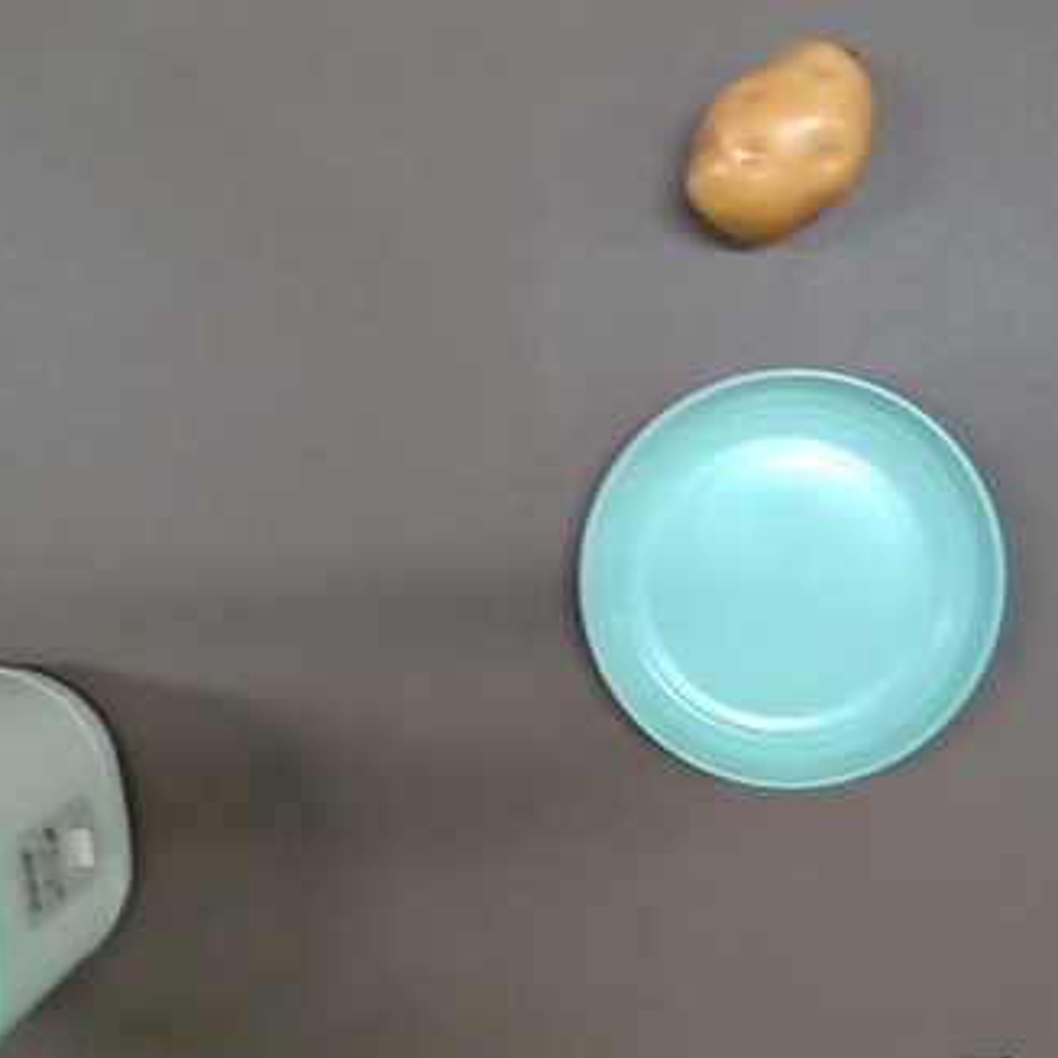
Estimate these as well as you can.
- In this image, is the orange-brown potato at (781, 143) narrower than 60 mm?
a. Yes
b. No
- b
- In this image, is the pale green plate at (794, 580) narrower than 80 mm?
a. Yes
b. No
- b
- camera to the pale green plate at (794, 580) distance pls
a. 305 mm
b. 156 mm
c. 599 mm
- c
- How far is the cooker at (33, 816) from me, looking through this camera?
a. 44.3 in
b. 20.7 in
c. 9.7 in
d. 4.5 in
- b
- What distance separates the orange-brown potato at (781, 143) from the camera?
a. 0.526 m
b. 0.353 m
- a
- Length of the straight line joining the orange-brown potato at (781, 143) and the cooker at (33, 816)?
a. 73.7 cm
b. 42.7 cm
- b
